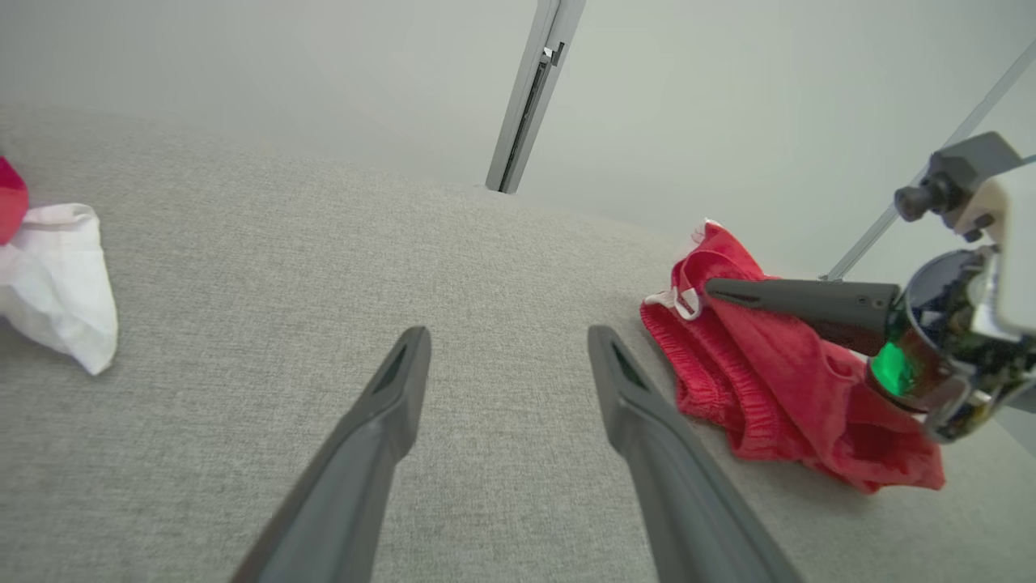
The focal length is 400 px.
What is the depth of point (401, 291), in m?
0.232
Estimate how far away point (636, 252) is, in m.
0.410
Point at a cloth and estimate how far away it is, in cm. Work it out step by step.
Pixel: (771, 381)
Edges: (732, 448), (834, 344)
Apparent size = sqrt((834 - 732)^2 + (448 - 344)^2) = 146 px
Physical size: about 7.7 cm
Depth = focal length * physical size / apparent size = 400 * 7.7 / 146 = 21.1 cm
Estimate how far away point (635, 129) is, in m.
0.757
